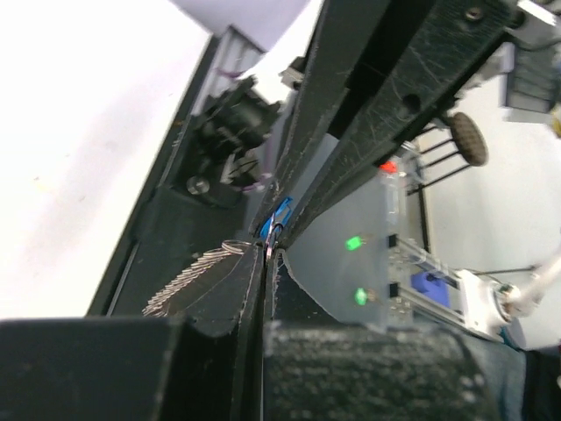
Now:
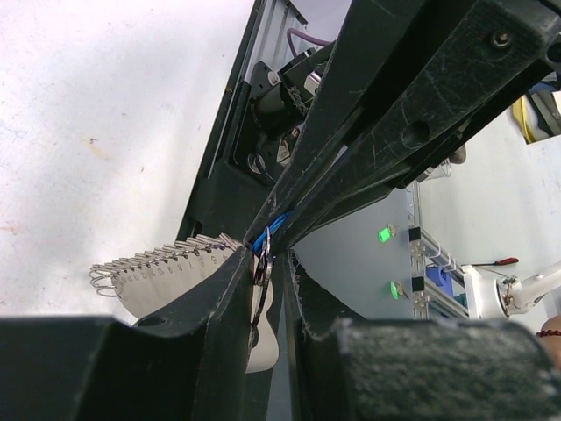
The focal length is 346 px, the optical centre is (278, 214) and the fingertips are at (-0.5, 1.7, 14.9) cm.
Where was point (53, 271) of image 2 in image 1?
out of view
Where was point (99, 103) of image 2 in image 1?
[45, 147]
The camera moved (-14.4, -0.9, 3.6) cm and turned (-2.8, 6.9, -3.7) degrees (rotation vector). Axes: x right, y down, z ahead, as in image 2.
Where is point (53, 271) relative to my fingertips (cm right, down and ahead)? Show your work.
In image 1: out of view, so can't triangulate
Depth ~ 26.1 cm
Right of the camera ~ -17.3 cm
Down from the camera ~ 4.4 cm
From the fingertips = (right, down, depth) - fingertips = (-17.3, 4.4, 26.1) - (-0.5, 1.7, 14.9) = (-16.8, 2.7, 11.2) cm
Is that point where the fingertips would close? no
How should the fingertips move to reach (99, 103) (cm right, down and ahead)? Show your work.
In image 1: (45, 147)
Lens distortion: small
Corrected for the turn = (45, 147) rotated by (2.8, -6.9, 3.7) degrees = (-19, 104)
Shift in x = -19 - 99 = -118 px
Pixels from centre = -19 - 278 = -297 px
Depth = (focal length * move right - pixels from centre * move ahead) / shift = (346 * (-14.4) - (-297) * 3.6) / (-118) = (-4982.4 - (-1069.2)) / (-118) = -3913.2 / (-118) = 33.2 cm
Right of the camera ~ -17.5 cm
Down from the camera ~ -10.8 cm
From the fingertips = (right, down, depth) - fingertips = (-17.5, -10.8, 33.2) - (-0.5, 1.7, 14.9) = (-17.0, -12.5, 18.3) cm
Is that point where the fingertips would close? no
